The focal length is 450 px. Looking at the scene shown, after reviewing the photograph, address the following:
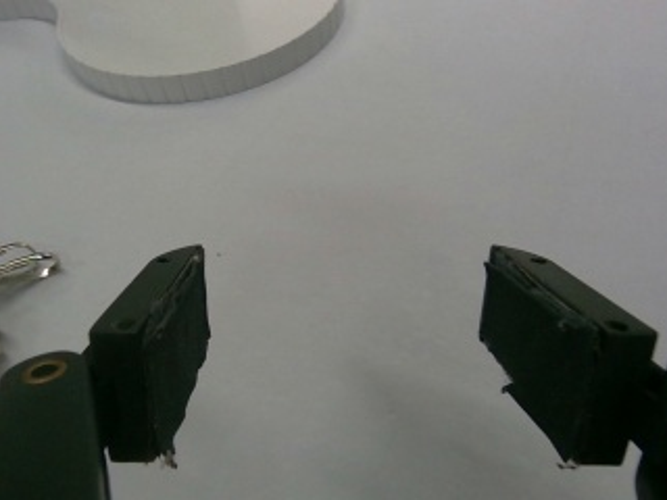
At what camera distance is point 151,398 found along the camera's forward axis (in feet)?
0.219

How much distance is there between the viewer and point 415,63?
23.4cm

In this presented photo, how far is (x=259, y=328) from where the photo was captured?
0.499ft

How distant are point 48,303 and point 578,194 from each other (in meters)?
0.204

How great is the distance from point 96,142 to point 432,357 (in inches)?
7.13

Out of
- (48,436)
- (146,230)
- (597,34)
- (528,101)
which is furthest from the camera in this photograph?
(597,34)

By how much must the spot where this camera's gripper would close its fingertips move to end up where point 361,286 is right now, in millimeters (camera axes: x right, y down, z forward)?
(8, 6, 47)

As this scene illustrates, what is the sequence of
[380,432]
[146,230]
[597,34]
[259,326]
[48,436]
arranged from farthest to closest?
1. [597,34]
2. [146,230]
3. [259,326]
4. [380,432]
5. [48,436]

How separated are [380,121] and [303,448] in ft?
0.472

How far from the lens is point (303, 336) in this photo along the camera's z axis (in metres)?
0.150

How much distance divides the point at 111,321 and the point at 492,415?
0.362 feet

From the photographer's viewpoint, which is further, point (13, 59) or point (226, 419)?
point (13, 59)

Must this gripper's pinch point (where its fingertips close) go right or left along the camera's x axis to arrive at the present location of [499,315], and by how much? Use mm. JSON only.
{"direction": "right", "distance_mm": 32}

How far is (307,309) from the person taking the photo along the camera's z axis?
0.511 feet

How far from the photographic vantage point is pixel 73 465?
0.157 ft

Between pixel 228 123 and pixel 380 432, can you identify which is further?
pixel 228 123

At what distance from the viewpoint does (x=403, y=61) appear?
0.772 ft

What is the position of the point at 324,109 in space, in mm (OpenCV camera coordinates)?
(-5, -67, 217)

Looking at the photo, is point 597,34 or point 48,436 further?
point 597,34

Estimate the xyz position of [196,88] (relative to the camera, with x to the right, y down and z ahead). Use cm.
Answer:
(-6.8, -8.0, 22.1)

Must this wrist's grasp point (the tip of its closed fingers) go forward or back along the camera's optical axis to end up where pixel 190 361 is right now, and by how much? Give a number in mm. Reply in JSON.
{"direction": "back", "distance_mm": 29}

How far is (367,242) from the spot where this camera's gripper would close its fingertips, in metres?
0.060

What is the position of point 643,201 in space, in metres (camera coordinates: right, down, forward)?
(0.116, -0.018, 0.177)

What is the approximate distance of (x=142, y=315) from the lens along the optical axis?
0.227ft

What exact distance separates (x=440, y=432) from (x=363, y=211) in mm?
85

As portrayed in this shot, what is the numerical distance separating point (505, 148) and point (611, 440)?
14.6cm

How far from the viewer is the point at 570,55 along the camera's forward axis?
232 millimetres
